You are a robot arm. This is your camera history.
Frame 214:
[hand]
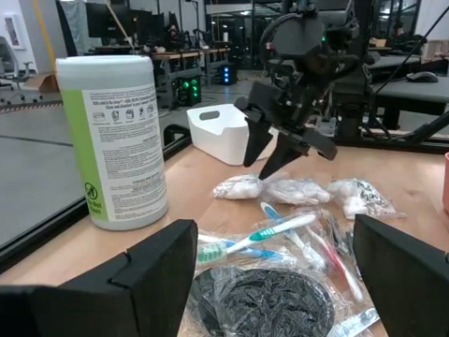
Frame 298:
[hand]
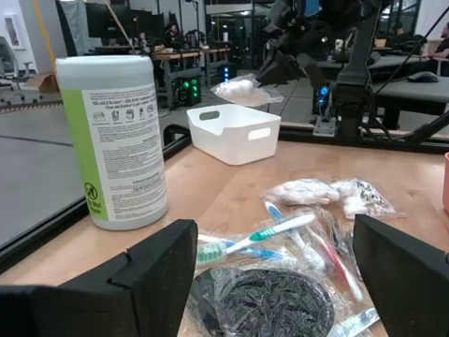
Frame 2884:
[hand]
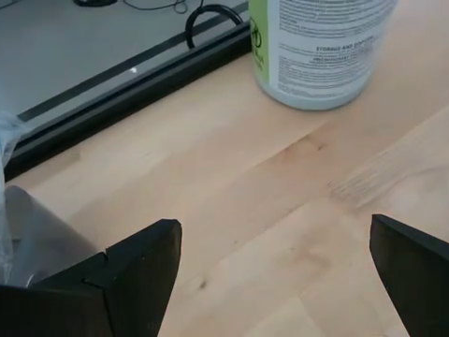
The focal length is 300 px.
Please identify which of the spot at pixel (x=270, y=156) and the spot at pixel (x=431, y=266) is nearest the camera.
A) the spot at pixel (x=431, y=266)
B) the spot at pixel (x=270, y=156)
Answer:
A
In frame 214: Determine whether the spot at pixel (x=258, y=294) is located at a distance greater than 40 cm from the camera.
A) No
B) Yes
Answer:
A
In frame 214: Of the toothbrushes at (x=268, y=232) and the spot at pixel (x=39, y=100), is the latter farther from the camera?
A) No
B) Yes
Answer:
B
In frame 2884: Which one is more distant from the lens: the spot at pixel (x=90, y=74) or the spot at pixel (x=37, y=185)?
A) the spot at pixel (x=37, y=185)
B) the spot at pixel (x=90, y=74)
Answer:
B
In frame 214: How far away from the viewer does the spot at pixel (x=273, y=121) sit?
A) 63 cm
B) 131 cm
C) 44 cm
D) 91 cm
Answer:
C
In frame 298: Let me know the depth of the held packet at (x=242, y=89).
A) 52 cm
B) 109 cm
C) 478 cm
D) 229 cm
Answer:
A
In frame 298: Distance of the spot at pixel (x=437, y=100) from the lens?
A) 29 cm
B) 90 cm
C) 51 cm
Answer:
B
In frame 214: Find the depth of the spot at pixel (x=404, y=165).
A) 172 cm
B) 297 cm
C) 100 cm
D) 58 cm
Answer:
D
